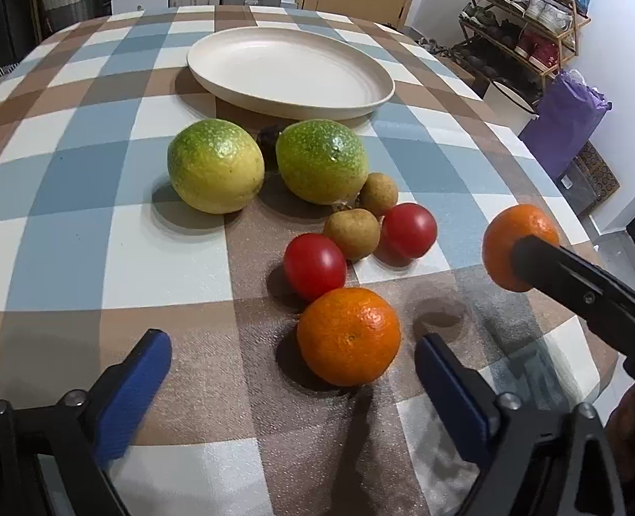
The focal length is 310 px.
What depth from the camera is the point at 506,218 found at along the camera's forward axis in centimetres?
12.1

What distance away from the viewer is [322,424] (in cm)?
12.0

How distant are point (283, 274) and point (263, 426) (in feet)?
0.243

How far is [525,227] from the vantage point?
0.112m

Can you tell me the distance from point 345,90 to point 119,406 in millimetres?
302

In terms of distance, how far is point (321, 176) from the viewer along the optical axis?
0.502 feet

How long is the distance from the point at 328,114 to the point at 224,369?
17.9 cm

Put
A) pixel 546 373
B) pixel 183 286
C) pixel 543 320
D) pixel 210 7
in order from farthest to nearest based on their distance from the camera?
pixel 210 7, pixel 543 320, pixel 546 373, pixel 183 286

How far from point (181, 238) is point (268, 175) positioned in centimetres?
7.0

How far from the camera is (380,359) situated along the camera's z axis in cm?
11.0

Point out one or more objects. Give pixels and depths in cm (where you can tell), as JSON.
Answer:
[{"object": "checked tablecloth", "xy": [61, 211], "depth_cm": 13.9}, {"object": "dark fruit", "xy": [268, 138]}, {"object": "cream oval plate", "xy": [290, 74], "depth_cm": 26.9}]

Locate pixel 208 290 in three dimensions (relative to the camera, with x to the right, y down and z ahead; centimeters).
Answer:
(-5.1, 1.5, 14.1)

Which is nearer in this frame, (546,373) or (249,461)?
(249,461)

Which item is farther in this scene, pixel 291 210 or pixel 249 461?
pixel 291 210

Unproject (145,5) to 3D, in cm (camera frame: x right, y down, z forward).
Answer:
(-91.1, -138.9, 109.7)

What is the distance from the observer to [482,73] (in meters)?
1.249

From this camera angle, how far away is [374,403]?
0.130m

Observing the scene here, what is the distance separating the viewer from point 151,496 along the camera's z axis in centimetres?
8.4
